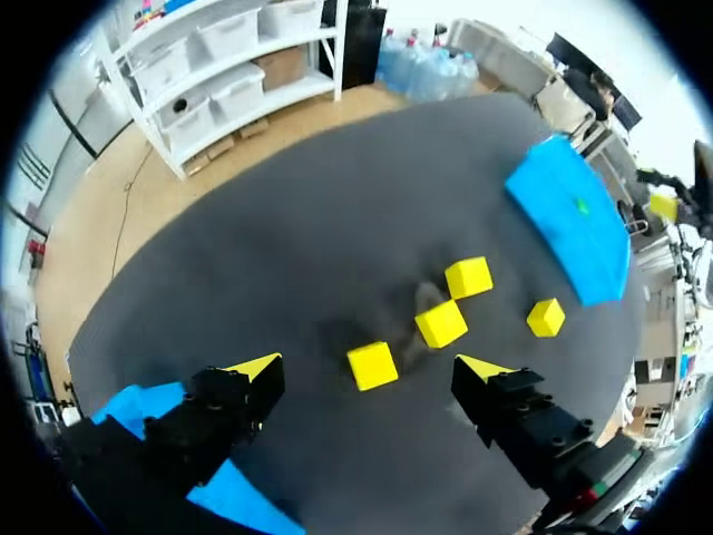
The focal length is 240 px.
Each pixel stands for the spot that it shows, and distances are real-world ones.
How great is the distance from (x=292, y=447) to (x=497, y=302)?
0.248m

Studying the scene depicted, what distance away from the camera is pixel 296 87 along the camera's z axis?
41.16 inches

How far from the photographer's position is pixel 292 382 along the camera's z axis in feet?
0.584

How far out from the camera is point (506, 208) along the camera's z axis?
0.257 m

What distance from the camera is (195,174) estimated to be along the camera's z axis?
983mm

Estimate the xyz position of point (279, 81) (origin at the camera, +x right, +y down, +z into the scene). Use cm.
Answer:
(-52.1, -112.4, 96.9)

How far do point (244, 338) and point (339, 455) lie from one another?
0.449 feet

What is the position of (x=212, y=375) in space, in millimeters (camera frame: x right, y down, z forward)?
(-68, 45, 79)

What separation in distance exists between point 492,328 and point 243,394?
0.225m

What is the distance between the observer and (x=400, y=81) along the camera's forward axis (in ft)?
3.920

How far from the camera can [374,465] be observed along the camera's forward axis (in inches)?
6.44

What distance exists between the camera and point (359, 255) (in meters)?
0.215

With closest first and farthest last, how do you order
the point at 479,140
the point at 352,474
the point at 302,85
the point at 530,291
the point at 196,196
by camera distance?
the point at 352,474 → the point at 530,291 → the point at 479,140 → the point at 196,196 → the point at 302,85

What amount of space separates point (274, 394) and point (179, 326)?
0.511 feet

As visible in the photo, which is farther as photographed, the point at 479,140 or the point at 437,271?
the point at 479,140

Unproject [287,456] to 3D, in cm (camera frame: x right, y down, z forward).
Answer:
(-7.3, 16.8, 15.7)

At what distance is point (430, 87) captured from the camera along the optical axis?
1093 mm

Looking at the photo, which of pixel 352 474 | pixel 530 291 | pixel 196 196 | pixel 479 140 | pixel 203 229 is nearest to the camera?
pixel 352 474

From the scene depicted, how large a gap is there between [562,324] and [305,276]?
12.48 inches

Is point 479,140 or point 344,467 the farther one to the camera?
point 479,140

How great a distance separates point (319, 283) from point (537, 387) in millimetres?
180

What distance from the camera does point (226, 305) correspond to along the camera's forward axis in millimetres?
187

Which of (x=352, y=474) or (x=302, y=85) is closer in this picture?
(x=352, y=474)
